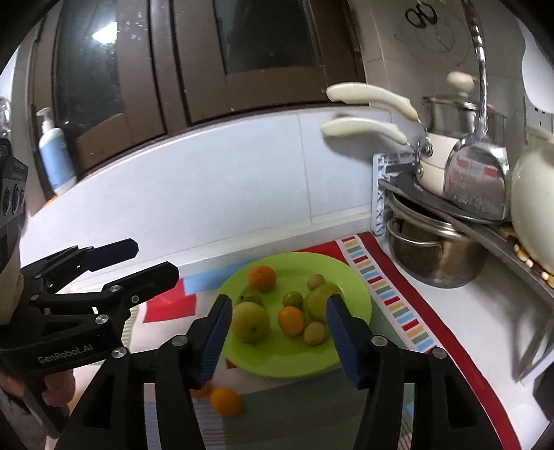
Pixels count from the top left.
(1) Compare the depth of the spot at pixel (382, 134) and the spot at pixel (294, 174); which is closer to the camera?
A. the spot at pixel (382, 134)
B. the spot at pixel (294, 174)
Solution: A.
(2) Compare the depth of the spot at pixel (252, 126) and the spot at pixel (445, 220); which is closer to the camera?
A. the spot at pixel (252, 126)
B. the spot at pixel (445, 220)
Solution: B.
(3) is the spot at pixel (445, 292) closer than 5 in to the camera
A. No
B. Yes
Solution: A.
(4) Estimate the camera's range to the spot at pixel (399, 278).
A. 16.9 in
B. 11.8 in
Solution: B.
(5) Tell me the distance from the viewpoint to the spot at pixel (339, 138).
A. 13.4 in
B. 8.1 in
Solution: A.
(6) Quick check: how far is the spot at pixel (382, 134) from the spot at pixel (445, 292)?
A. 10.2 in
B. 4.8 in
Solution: A.
